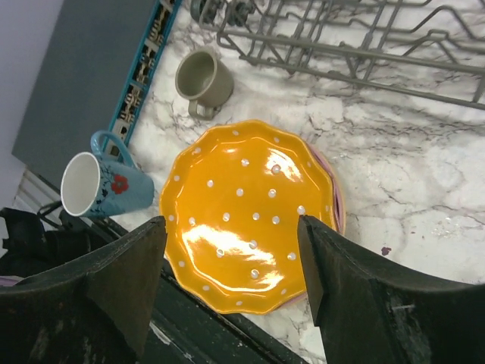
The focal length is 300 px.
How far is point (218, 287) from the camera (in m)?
0.32
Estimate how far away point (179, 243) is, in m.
0.34
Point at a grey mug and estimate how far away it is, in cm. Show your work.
Pixel: (199, 64)
Edge pixels: (183, 59), (219, 105)
Apparent size = sqrt((219 - 183)^2 + (105 - 59)^2) = 58 px
Real size ≈ 7.6 cm
Distance from the camera = focal length * real size / apparent size = 300 * 7.6 / 58 = 39.3 cm
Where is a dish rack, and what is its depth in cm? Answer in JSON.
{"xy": [381, 45], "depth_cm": 31.2}
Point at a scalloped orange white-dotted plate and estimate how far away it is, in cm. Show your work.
Pixel: (238, 189)
Edge pixels: (202, 299), (288, 132)
Apparent size = sqrt((288 - 202)^2 + (299 - 132)^2) = 188 px
Real size ≈ 19.1 cm
Distance from the camera = focal length * real size / apparent size = 300 * 19.1 / 188 = 30.5 cm
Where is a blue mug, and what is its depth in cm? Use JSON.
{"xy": [101, 186], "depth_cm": 35.8}
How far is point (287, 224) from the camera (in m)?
0.29
